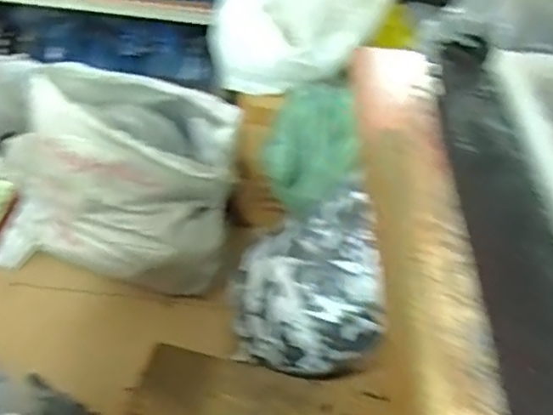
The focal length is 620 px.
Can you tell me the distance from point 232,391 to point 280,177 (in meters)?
0.634

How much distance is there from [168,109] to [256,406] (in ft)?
2.890

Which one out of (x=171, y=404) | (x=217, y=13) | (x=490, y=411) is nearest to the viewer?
(x=490, y=411)

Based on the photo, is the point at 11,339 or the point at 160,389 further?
the point at 11,339

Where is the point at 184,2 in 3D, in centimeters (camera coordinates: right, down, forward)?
(-27.4, -61.2, 183.7)

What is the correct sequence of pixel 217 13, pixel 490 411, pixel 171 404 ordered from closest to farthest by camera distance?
pixel 490 411 → pixel 171 404 → pixel 217 13

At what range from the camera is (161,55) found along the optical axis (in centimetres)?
198.4

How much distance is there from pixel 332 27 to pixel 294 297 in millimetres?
726

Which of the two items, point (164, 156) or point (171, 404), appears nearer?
point (171, 404)

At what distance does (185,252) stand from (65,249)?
1.182 ft

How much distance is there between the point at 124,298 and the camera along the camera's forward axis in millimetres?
1914

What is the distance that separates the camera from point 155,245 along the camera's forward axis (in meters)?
1.844

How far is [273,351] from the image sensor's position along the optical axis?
5.523 ft

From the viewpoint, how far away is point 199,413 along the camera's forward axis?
1.515 m

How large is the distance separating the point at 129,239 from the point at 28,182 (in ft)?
1.143

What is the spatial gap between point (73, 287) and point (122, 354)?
0.252 metres

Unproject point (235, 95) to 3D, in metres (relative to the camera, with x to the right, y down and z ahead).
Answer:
(-0.130, -0.356, 1.970)

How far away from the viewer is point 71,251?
6.038ft

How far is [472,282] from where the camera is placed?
699 mm

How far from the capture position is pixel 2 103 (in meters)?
1.962

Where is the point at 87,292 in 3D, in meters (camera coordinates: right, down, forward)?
(-0.582, 0.262, 1.878)

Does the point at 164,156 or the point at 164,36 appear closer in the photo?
the point at 164,156

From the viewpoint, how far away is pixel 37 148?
177.4 centimetres
